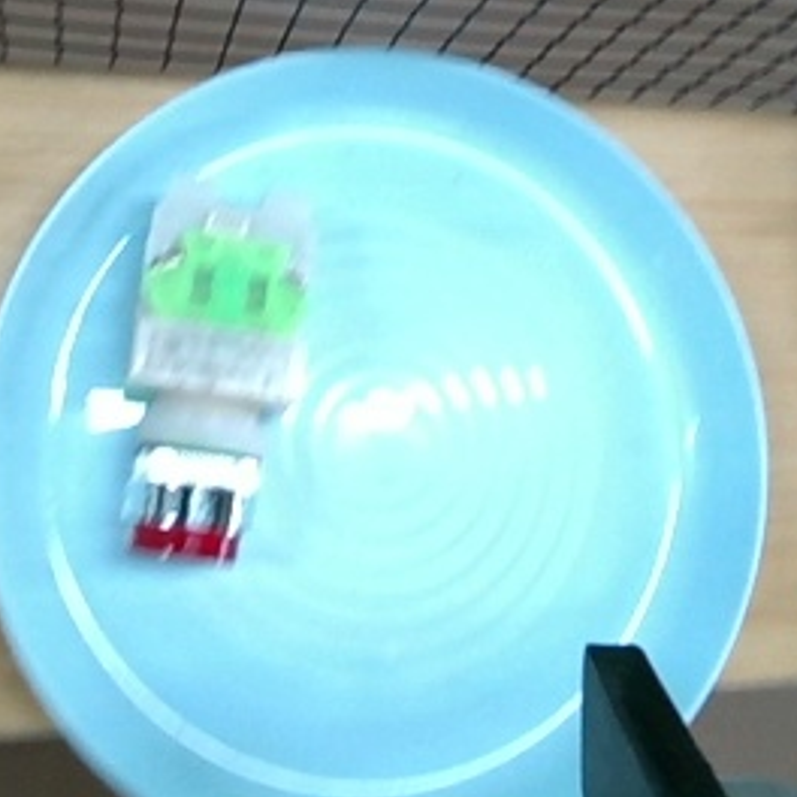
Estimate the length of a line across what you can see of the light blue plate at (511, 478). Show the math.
Physical span ≈ 18.5 cm
Edges: (75, 748), (654, 183)
Span in pixels = sqrt((654 - 75)^2 + (748 - 183)^2) = 809 px
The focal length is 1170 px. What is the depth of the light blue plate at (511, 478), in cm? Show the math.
Depth = focal length * physical span / span in pixels = 1170 * 18.5 / 809 = 26.8 cm
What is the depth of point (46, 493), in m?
0.252
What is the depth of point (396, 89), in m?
0.285
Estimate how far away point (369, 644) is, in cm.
26.8
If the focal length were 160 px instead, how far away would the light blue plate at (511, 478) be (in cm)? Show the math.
Depth = focal length * physical span / span in pixels = 160 * 18.5 / 809 = 3.7 cm
